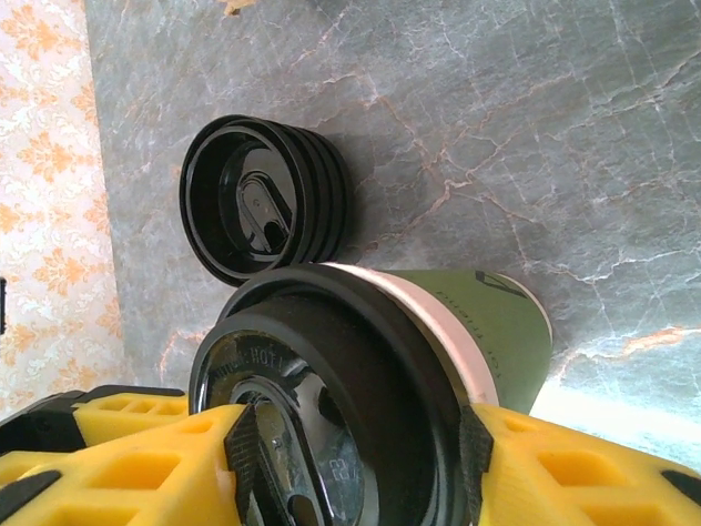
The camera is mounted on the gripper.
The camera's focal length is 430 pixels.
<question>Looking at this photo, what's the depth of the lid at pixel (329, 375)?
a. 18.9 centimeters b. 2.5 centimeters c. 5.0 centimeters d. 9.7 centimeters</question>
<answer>d.</answer>
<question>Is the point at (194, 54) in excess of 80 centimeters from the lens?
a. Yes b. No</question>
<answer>b.</answer>
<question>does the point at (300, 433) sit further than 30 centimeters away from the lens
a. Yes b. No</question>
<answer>b.</answer>
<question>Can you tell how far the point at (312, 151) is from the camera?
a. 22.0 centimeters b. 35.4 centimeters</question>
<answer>a.</answer>
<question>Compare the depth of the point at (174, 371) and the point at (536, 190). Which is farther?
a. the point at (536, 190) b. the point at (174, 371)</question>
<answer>b.</answer>
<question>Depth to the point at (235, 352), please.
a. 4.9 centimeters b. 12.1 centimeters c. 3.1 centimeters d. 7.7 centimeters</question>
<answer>b.</answer>
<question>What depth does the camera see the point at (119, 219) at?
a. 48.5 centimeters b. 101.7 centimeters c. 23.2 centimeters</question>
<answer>a.</answer>
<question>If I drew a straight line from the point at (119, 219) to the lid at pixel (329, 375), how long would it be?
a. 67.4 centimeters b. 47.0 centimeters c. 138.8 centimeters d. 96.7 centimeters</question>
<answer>b.</answer>
